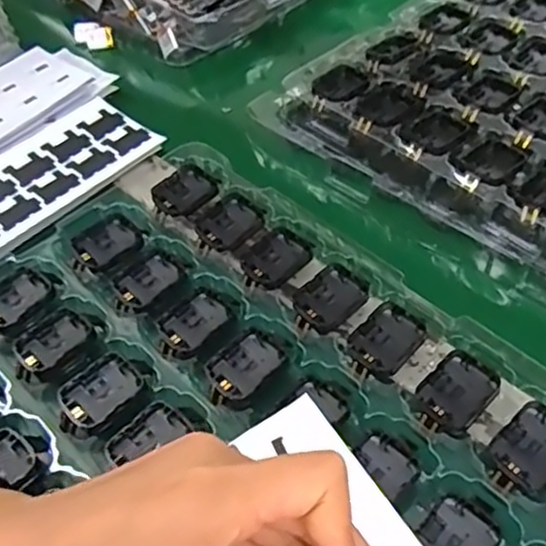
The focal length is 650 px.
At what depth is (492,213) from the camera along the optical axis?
405 millimetres

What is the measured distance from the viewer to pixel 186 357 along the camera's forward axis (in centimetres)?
36.4

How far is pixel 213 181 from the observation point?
18.07 inches

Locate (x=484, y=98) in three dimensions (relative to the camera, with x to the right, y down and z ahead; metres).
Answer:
(0.159, -0.131, 0.477)

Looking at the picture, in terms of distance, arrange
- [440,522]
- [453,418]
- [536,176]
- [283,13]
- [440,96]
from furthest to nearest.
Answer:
[283,13] > [440,96] > [536,176] > [453,418] > [440,522]

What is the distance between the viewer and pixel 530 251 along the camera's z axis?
394 mm

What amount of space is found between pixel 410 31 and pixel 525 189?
0.206 metres

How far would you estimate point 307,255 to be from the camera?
0.407 m

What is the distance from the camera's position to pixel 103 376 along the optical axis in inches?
14.33

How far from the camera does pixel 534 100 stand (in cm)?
46.5

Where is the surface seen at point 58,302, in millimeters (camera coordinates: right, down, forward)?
(-127, 18, 399)

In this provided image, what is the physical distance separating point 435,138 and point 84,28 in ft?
1.241

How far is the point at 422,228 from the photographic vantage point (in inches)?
17.62

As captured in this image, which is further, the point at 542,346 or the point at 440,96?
the point at 440,96

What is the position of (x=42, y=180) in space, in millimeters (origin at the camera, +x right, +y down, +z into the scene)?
(-166, -66, 487)

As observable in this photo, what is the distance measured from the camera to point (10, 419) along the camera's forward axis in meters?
0.349

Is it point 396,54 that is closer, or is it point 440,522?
point 440,522

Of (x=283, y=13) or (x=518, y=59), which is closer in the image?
(x=518, y=59)

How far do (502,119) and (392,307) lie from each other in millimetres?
184

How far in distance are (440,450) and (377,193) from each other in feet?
0.640

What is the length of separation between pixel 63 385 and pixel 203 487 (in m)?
0.190

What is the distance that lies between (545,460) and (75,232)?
0.316 meters

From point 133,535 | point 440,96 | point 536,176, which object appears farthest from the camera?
point 440,96
